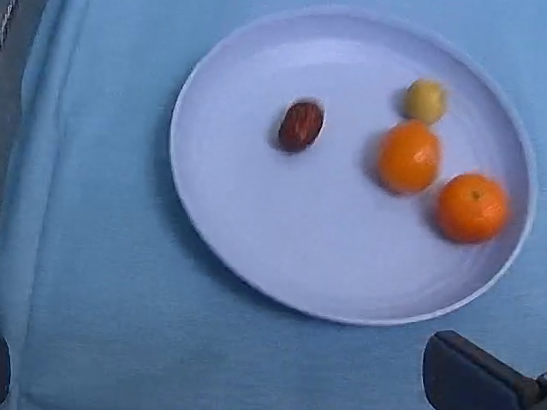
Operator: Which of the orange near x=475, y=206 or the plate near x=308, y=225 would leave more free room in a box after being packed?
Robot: the orange
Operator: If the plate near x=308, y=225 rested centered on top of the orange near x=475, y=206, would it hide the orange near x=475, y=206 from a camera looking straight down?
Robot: yes
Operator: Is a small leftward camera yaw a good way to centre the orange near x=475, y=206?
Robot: no
